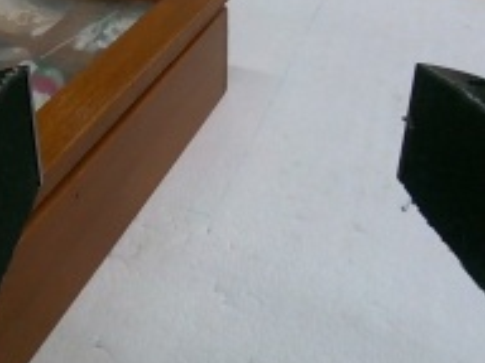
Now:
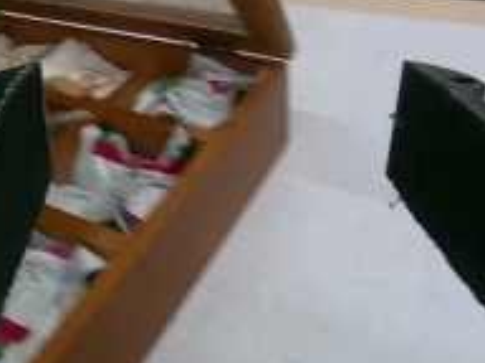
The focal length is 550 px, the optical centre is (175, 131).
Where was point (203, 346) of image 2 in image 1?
[138, 277]
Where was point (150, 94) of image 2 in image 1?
[89, 33]
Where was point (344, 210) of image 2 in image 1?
[279, 151]
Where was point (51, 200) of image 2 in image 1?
out of view
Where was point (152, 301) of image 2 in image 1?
[88, 231]
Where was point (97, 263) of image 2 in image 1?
hidden
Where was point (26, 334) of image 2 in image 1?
out of view
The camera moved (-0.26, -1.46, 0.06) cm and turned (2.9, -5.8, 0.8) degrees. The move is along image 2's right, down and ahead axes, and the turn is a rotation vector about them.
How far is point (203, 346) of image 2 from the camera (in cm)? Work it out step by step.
Match in image 1: (138, 277)
Lens distortion: small
Without the rotation = (138, 277) rotated by (-2.9, 5.8, -0.8) degrees = (196, 307)
Shift in y = 307 - 346 = -39 px
Pixels from centre = 307 - 131 = 176 px
Depth = (focal length * move down - pixels from centre * move ahead) / shift = (550 * (-1.46) - 176 * 0.06) / (-39) = (-803 - 10.56) / (-39) = -813.56 / (-39) = 20.9 cm
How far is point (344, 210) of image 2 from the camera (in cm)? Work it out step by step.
Match in image 1: (279, 151)
Lens distortion: small
Without the rotation = (279, 151) rotated by (-2.9, 5.8, -0.8) degrees = (339, 178)
Shift in y = 178 - 210 = -32 px
Pixels from centre = 178 - 131 = 47 px
Depth = (focal length * move down - pixels from centre * move ahead) / shift = (550 * (-1.46) - 47 * 0.06) / (-32) = (-803 - 2.82) / (-32) = -805.82 / (-32) = 25.2 cm
